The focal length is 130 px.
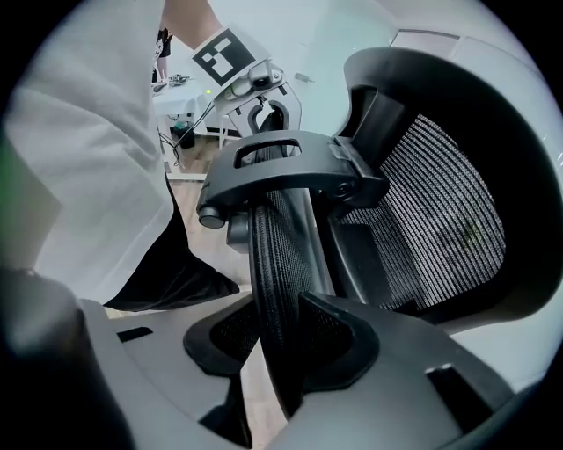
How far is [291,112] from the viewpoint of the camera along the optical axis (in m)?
0.161

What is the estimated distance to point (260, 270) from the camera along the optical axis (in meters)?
0.093

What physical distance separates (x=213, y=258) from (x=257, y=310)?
859 mm

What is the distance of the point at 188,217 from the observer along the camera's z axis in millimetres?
874

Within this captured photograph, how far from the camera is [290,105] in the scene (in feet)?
0.505

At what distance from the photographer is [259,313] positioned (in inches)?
3.23

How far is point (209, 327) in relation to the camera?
0.048 meters

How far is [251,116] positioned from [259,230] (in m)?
0.185

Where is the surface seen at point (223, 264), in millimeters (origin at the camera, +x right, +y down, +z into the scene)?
(-389, 268, 807)

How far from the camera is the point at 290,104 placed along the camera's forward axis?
0.500ft

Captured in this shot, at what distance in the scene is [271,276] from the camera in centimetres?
9.3

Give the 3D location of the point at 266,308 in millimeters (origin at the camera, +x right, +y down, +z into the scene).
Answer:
(-11, 59, 82)

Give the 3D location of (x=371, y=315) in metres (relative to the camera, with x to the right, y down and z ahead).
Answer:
(0.046, 0.047, 0.053)

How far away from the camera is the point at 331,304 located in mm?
72
